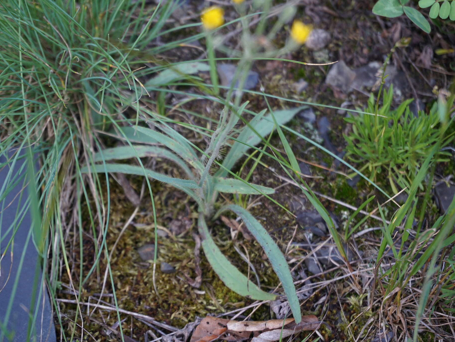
Q: Would you say the small grey stone located at (230, 74) or the curved drooping leaf located at (150, 174) is farther from the camera? Reply in plain English.
A: Comparing the small grey stone located at (230, 74) with the curved drooping leaf located at (150, 174), the object at greater depth is the small grey stone.
Q: Actual length of the small grey stone located at (230, 74), please. Measure in millimetres. Reply in plain English.
A: Measured along its longest side, the small grey stone located at (230, 74) is about 34 mm.
